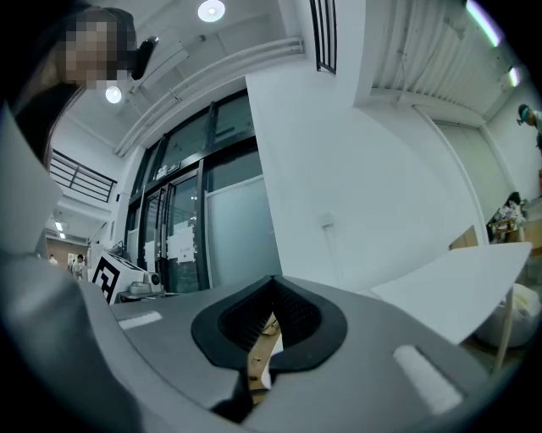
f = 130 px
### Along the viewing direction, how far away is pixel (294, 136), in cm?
110.8 cm

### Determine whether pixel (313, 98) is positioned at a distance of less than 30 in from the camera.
no

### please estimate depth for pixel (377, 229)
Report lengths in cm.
74.8 cm

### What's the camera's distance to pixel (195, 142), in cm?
213.2 cm

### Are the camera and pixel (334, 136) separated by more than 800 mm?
yes

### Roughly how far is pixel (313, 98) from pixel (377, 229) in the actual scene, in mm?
1644 mm

